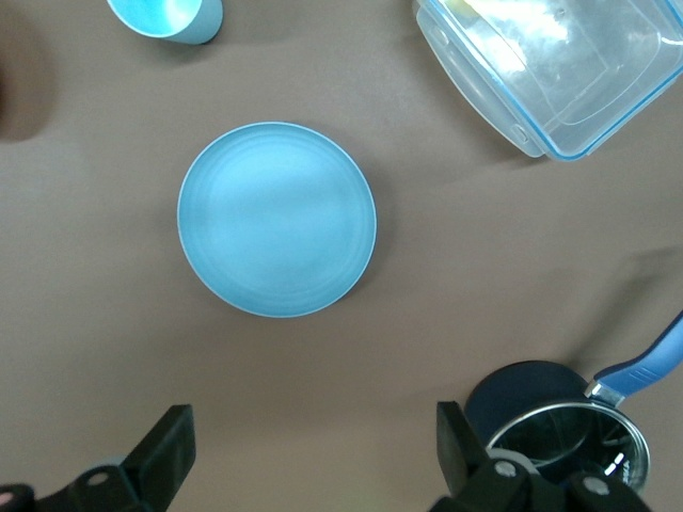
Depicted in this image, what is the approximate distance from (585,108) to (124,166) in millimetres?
440

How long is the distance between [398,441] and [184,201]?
1.237ft

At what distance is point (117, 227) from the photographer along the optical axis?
1.440ft

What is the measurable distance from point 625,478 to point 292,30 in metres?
0.561

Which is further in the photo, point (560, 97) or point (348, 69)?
point (348, 69)

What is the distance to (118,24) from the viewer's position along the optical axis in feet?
1.256

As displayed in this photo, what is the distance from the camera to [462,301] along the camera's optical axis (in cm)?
45.5

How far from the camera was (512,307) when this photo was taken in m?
0.456

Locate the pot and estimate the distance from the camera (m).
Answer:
[559,433], 0.445 m

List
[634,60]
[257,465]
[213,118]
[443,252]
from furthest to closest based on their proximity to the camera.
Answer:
[257,465] > [443,252] > [213,118] > [634,60]

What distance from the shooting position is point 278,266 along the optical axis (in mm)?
447

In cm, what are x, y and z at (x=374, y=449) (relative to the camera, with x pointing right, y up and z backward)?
(3.7, -24.0, -51.4)

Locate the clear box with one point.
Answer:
(555, 65)

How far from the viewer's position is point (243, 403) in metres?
0.498

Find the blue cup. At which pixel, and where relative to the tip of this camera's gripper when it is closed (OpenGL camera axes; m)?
[164,16], offset (-0.153, 0.280, -0.210)

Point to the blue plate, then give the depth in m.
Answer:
[275, 218], 0.433 m

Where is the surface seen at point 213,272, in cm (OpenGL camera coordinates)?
(-13.9, -1.6, -44.1)

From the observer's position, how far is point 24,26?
15.14 inches

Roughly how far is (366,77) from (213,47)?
147mm

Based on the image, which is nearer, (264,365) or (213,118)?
(213,118)

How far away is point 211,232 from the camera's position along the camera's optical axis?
1.427 ft
